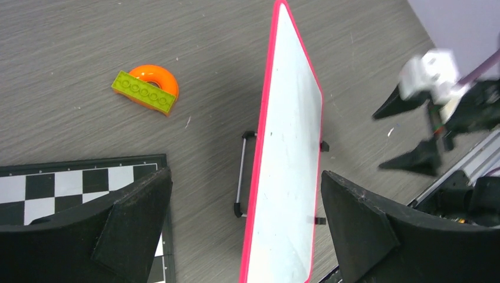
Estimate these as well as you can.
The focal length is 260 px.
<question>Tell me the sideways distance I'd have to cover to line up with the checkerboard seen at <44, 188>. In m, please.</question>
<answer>left 0.294</answer>
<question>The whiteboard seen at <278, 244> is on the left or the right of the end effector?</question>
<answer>right</answer>
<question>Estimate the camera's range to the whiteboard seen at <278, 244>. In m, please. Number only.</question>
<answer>0.282</answer>
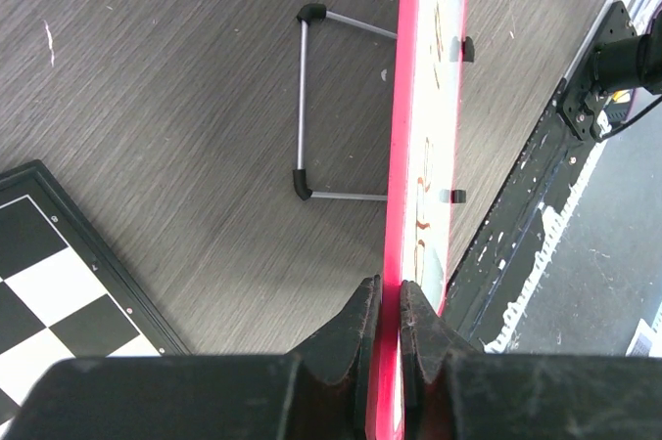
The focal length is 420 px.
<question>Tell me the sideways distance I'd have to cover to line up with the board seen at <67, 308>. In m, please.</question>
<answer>left 0.198</answer>
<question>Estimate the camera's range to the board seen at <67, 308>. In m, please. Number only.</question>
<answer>0.256</answer>
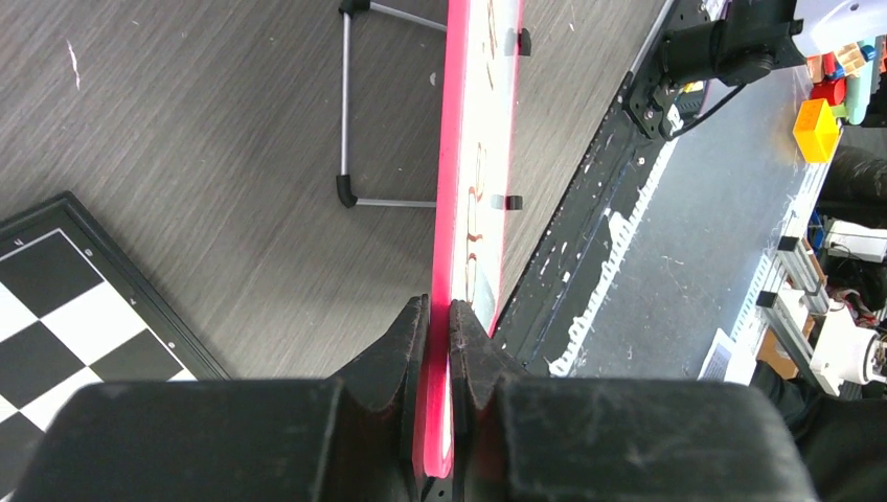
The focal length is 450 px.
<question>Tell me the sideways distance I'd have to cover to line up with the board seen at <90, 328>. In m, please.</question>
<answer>left 0.200</answer>
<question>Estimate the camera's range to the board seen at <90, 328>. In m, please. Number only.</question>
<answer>0.256</answer>
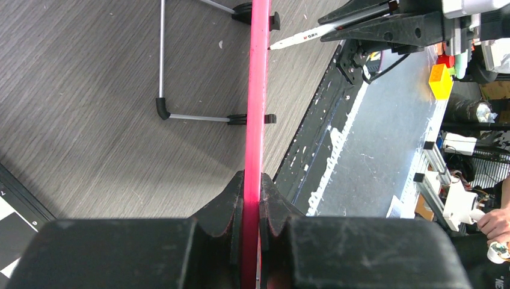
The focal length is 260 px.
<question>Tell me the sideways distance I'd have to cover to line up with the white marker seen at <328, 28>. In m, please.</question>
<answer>right 0.077</answer>
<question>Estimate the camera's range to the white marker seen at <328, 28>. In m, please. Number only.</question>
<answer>0.260</answer>
